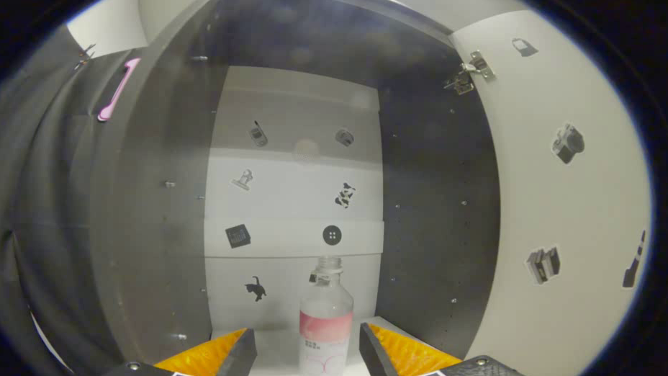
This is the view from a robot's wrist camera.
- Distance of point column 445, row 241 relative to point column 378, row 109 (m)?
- Close to 0.413 m.
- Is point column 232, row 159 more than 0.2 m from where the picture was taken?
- yes
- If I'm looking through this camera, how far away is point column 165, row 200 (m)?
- Looks like 0.168 m.
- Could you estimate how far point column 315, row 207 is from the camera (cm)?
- It's about 46.9 cm away.
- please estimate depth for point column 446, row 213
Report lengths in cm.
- It's 35.2 cm away.
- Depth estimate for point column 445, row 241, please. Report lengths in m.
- It's about 0.345 m away.
